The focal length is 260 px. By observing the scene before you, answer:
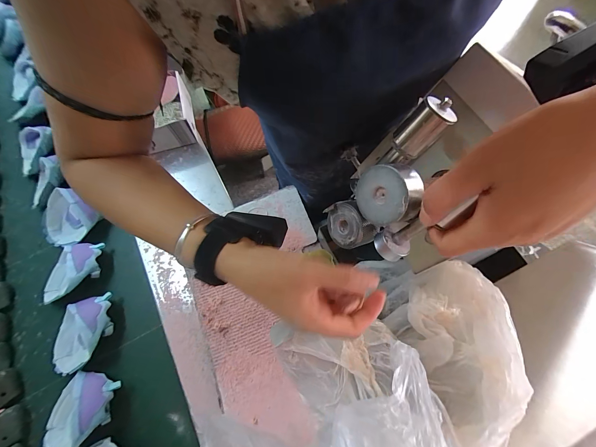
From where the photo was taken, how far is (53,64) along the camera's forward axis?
22.0 centimetres

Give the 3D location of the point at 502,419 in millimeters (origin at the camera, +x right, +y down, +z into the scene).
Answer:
(179, 172, 229)

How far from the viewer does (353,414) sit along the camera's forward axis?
0.698 feet

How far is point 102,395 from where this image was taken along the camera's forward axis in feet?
1.634

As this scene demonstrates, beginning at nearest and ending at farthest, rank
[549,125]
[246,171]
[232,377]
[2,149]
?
[549,125] < [232,377] < [2,149] < [246,171]

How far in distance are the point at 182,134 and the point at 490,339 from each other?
75.0 cm

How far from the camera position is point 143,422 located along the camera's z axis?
0.507 m

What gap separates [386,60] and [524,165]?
0.142 metres

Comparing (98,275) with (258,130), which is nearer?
(98,275)

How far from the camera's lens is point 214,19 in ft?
0.647

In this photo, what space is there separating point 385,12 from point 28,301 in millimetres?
892

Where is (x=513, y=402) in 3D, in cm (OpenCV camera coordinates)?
(19.3, 16.0, 23.3)

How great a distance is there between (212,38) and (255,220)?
0.540ft

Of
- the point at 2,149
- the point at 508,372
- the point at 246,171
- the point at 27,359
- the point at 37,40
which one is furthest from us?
the point at 246,171

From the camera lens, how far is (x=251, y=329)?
0.542 m

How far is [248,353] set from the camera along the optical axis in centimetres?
52.2

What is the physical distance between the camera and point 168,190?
302mm

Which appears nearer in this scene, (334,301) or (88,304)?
(334,301)

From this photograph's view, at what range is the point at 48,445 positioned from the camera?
49.0 centimetres

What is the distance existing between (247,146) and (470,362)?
2.518ft

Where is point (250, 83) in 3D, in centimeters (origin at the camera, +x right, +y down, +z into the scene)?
(-4.6, -13.5, 25.1)

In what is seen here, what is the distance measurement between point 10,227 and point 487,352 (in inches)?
40.89

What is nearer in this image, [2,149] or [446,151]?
[446,151]
